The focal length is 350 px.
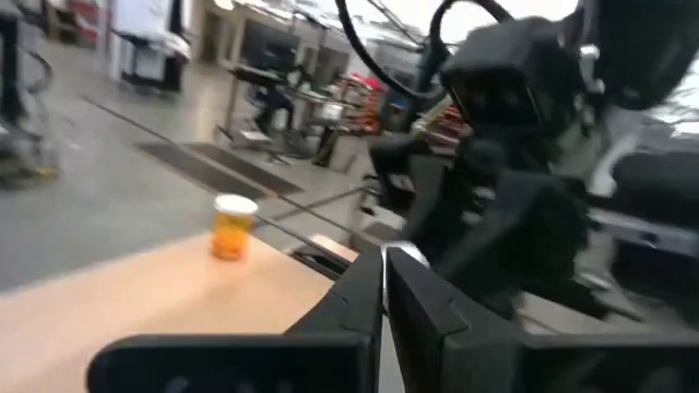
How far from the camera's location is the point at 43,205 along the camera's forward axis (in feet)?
6.89

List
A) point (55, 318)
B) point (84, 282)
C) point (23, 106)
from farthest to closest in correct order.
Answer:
1. point (23, 106)
2. point (84, 282)
3. point (55, 318)

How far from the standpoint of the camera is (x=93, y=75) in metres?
5.19

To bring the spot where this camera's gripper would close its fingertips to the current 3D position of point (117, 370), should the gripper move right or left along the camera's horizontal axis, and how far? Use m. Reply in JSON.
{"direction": "left", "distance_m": 0.034}

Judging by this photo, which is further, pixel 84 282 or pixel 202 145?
pixel 202 145

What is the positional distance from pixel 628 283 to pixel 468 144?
0.10 meters

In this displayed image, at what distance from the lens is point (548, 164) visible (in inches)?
7.20

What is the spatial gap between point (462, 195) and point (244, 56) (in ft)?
14.51

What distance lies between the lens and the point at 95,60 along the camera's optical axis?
508.4 centimetres

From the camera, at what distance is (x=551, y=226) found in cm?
15.7

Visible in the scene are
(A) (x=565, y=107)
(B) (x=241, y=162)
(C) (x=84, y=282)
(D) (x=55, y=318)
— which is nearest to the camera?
(A) (x=565, y=107)

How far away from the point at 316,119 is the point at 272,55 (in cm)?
90.3

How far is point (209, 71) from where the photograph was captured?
5.36m

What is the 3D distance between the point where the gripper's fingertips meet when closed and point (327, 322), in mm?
50

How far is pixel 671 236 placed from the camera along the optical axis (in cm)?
14.0

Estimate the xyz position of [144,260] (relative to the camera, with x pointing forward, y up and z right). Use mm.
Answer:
(368, -63, -218)

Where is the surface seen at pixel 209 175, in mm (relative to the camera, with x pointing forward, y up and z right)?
(3270, 230, -1328)

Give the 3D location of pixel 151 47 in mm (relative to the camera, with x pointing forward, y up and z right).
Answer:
(4851, 2112, -2787)

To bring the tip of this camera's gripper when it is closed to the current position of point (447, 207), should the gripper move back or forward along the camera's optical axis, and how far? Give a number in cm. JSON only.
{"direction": "forward", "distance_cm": 8.9}

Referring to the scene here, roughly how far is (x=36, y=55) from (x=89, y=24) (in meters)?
2.86

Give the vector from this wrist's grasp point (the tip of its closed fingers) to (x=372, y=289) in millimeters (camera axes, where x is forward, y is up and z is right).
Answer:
(-34, 0, -6)

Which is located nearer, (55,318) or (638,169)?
(638,169)

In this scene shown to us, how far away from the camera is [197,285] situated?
357mm

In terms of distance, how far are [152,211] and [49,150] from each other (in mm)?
1192

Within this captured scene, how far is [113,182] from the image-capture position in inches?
102.68

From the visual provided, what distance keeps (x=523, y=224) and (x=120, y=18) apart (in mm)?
6011

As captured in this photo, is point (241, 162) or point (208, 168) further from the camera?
point (241, 162)
